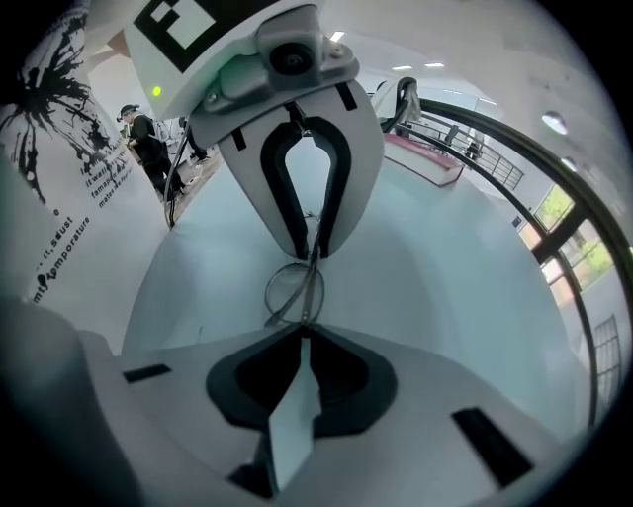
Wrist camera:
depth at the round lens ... 13.8 cm.
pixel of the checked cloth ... Checked cloth not found.
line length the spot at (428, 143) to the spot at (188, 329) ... 128.2 cm.
